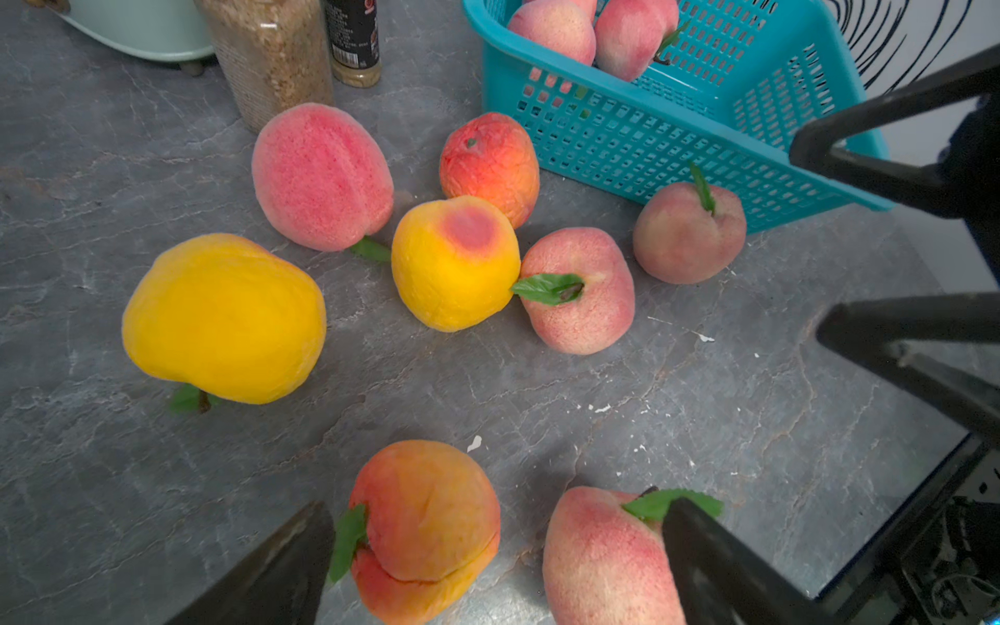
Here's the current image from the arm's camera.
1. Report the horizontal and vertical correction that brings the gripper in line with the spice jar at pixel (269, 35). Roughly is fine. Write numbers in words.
Left five inches, up five inches.
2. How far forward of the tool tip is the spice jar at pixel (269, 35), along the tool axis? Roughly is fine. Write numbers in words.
Six inches.
